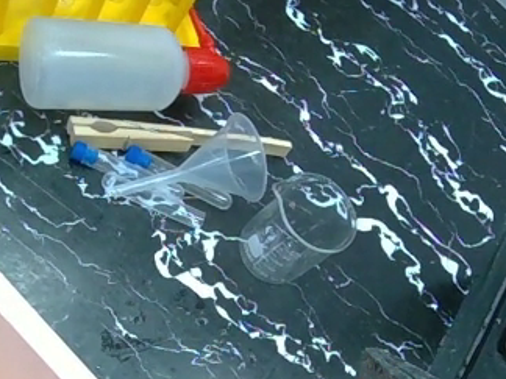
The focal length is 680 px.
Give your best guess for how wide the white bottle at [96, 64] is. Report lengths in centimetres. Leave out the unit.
5.7
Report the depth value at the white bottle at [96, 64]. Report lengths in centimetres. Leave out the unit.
44.1
